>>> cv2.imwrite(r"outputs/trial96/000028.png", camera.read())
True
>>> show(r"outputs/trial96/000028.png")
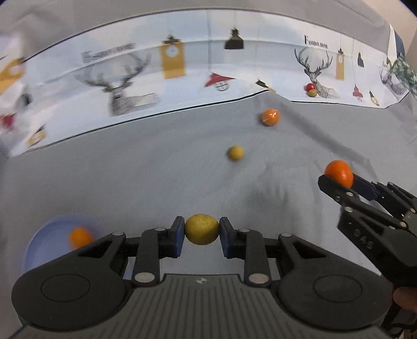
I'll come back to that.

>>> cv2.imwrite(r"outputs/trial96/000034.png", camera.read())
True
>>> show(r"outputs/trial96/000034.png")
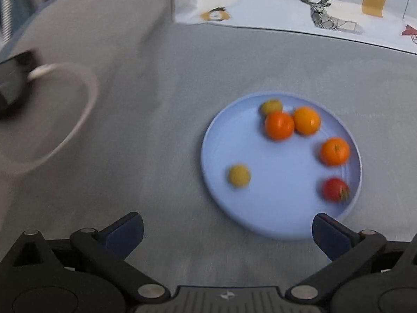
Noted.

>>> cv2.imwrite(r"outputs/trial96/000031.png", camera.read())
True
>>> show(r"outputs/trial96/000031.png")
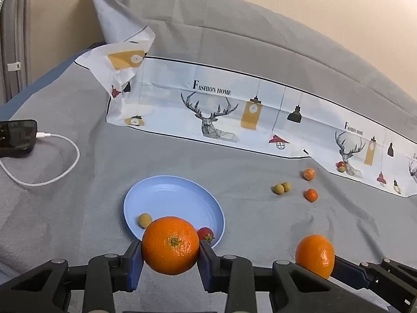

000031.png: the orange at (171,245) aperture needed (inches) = 1.2
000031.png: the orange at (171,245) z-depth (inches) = 5.0
